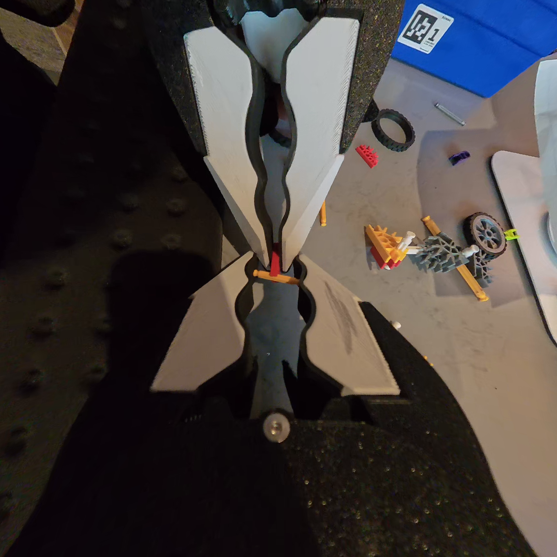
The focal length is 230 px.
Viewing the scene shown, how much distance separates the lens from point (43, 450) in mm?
92

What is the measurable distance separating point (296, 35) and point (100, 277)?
139 mm

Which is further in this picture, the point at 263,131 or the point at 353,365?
the point at 263,131

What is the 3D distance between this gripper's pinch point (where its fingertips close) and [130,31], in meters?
0.18

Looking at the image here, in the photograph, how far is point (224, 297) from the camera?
0.10m

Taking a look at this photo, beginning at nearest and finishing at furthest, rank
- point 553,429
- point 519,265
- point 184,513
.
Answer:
point 184,513
point 553,429
point 519,265

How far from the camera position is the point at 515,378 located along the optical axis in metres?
0.19

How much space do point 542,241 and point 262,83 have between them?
32.1 centimetres

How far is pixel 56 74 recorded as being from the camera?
0.82 meters

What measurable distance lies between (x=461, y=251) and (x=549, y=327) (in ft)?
0.42

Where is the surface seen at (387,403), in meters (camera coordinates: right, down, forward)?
(0.028, 0.032, 0.060)

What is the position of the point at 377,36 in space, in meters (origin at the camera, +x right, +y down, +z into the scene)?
(0.034, -0.084, 0.081)

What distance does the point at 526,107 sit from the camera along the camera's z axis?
319mm

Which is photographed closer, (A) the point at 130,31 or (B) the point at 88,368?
(B) the point at 88,368

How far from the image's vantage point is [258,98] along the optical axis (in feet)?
0.32

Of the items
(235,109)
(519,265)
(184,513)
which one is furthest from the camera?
(519,265)

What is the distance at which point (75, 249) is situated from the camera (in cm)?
11.3

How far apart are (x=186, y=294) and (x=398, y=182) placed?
0.21 metres

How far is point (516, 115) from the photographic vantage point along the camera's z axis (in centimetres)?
30.5

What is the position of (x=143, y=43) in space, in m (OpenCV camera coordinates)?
(-0.088, -0.154, 0.153)

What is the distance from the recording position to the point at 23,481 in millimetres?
88

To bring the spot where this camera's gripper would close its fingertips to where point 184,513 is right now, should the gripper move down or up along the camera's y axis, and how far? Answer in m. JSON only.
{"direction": "down", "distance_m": 0.055}

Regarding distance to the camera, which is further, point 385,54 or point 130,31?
point 130,31

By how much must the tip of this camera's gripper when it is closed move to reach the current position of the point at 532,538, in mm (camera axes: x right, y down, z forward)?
(171, 190, 5)

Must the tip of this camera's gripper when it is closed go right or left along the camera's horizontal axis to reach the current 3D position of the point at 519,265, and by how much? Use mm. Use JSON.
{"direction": "right", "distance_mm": 235}

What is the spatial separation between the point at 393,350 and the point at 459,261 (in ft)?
0.48

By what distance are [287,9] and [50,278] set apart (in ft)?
0.51
